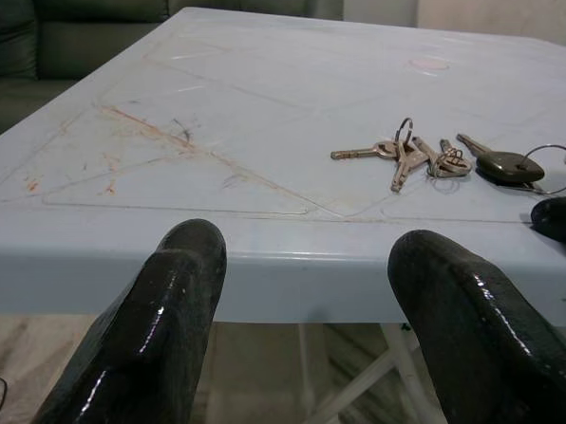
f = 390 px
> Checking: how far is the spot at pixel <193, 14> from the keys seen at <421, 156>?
Around 65.4 cm, point to point.
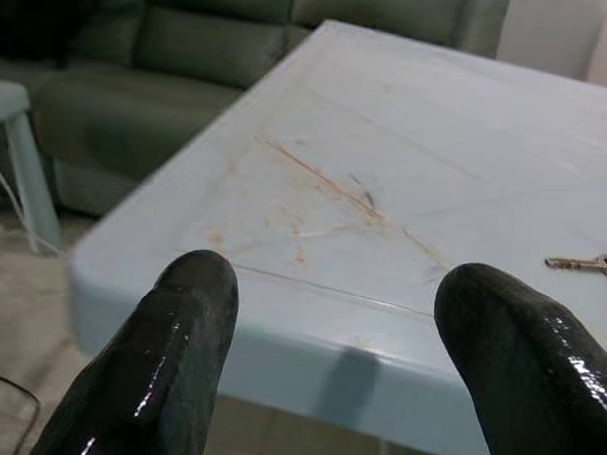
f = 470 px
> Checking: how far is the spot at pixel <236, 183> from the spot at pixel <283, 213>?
Around 3.9 cm, point to point.
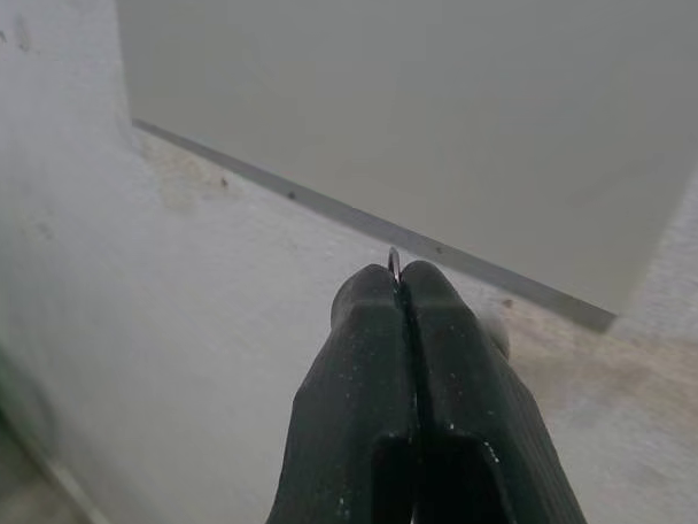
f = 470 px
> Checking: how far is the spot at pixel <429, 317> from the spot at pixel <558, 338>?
Around 11.6 cm, point to point.
